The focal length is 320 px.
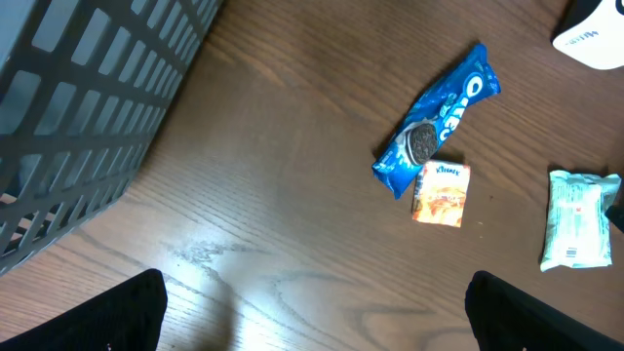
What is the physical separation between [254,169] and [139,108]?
13.9 centimetres

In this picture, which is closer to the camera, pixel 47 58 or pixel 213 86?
pixel 47 58

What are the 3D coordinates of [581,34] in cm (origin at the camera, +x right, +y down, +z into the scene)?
(30.2, -16.0, 35.3)

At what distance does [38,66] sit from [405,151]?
30.4 cm

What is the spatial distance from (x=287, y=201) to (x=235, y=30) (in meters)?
0.198

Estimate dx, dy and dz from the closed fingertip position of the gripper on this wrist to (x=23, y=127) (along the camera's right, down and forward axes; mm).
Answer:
(-123, -55, 38)

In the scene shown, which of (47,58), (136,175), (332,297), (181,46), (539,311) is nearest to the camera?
(539,311)

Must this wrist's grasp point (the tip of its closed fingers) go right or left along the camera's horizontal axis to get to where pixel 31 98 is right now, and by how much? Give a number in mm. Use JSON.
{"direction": "left", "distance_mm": 116}

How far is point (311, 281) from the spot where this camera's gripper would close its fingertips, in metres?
0.301

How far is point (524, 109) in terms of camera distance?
394 mm

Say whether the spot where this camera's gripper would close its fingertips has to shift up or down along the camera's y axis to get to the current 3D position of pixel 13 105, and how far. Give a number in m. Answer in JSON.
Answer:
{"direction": "up", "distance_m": 0.061}

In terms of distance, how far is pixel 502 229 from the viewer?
40.5 cm

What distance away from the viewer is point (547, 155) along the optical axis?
0.404 meters

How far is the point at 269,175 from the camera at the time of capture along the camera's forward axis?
364 millimetres

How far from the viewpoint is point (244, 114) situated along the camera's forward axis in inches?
13.95

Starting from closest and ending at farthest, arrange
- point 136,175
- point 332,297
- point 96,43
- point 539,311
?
point 539,311 → point 96,43 → point 136,175 → point 332,297

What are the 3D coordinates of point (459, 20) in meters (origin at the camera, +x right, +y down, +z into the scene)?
(0.174, -0.185, 0.374)

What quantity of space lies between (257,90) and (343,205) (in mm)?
165

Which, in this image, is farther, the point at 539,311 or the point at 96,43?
the point at 96,43

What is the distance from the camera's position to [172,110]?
345 millimetres

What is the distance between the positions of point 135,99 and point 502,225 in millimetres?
430

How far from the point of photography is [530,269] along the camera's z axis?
1.361 feet

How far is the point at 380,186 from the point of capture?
38.1 cm

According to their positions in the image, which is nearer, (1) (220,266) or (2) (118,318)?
(2) (118,318)

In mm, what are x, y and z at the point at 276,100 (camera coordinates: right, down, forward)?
(-42, -85, 357)

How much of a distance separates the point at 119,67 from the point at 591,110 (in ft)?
1.718

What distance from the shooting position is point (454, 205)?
36.3 centimetres
